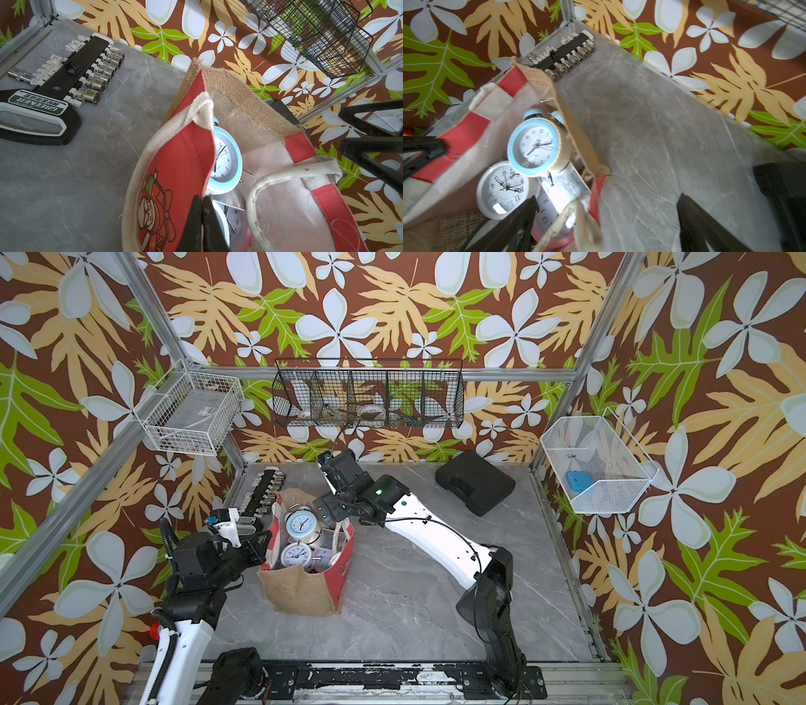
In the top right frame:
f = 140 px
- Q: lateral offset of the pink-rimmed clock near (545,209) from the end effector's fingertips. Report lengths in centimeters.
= left by 10.6
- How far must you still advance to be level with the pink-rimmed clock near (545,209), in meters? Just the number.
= 0.101
